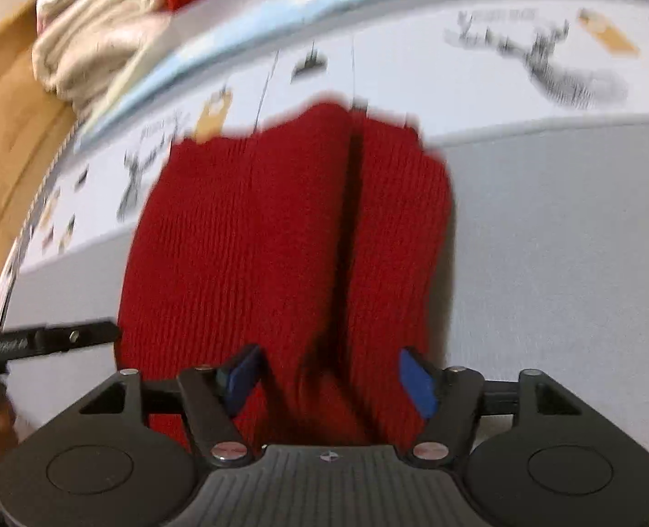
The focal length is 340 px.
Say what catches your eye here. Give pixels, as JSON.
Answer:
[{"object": "garment", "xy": [242, 248]}]

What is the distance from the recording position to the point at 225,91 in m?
0.529

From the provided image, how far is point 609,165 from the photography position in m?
0.214

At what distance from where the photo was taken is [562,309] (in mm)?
194

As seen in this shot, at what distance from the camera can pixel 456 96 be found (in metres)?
0.315

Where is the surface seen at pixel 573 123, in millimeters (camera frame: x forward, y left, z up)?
(245, -240, 138)

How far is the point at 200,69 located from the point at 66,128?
773mm

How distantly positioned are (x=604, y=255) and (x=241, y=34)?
0.757 m

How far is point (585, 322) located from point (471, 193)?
0.139 meters

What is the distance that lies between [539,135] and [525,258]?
131mm

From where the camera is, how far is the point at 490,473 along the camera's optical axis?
0.154ft

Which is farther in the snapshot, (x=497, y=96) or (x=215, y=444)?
(x=497, y=96)

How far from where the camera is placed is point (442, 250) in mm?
252

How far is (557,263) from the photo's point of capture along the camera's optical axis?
0.209m

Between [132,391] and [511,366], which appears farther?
[511,366]

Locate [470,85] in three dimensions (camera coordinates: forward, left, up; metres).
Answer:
(0.315, -0.159, 0.197)

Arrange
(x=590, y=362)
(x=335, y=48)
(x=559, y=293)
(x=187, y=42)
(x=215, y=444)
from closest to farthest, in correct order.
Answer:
(x=215, y=444) → (x=590, y=362) → (x=559, y=293) → (x=335, y=48) → (x=187, y=42)

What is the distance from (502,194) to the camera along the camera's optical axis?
0.250 metres
